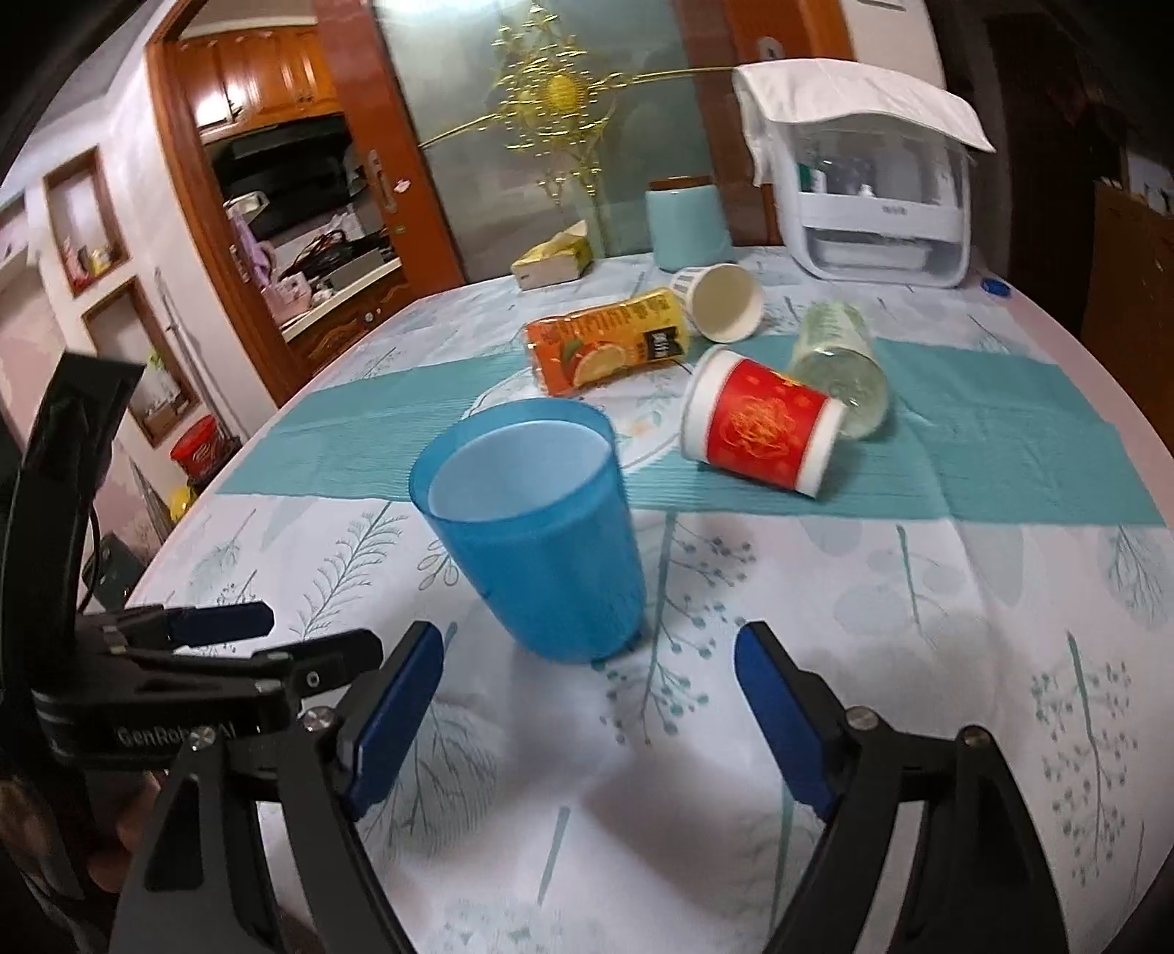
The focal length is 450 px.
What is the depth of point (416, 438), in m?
0.371
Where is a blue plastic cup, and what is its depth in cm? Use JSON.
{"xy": [537, 535], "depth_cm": 12.4}
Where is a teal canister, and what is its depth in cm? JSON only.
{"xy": [684, 222], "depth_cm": 48.6}
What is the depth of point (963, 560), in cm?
16.7
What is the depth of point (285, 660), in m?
0.103
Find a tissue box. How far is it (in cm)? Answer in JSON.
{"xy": [553, 260], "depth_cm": 59.7}
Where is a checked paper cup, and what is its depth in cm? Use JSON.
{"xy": [720, 301], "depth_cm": 35.4}
